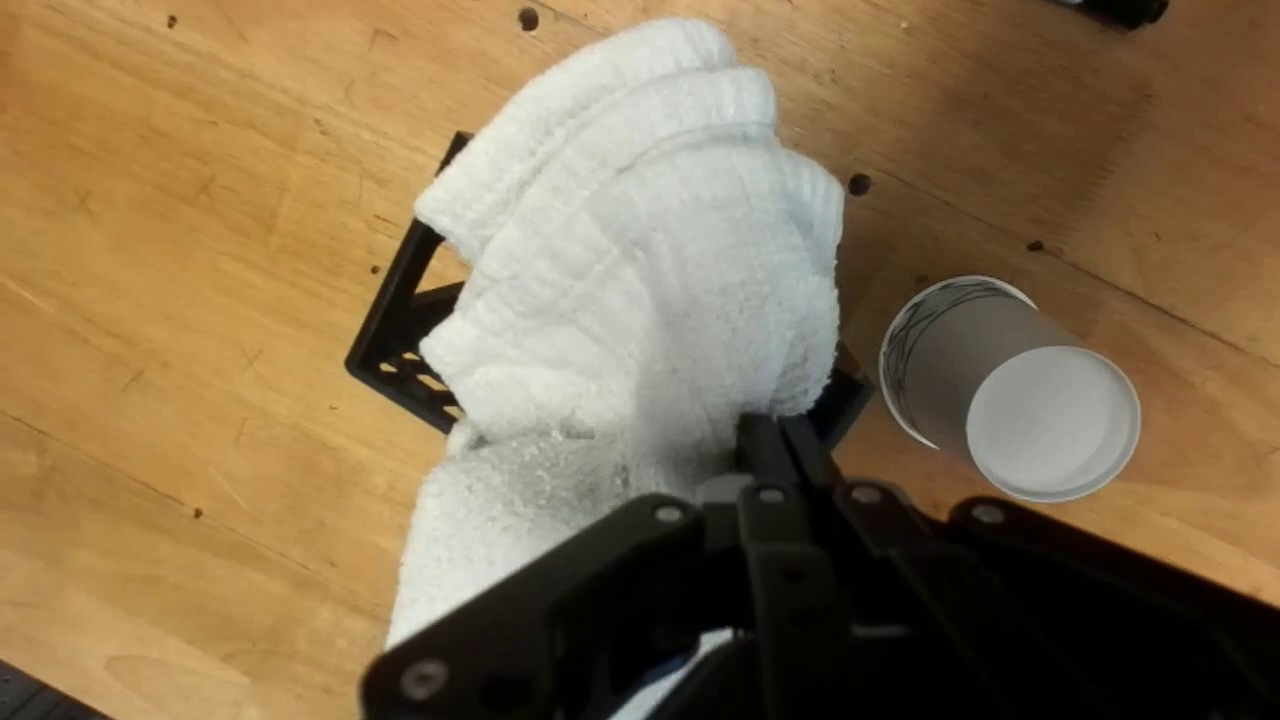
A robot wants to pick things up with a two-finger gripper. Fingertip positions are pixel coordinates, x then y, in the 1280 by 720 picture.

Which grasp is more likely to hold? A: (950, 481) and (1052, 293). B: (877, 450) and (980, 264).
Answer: A

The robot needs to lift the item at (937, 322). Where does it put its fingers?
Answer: [[929, 469], [1078, 307]]

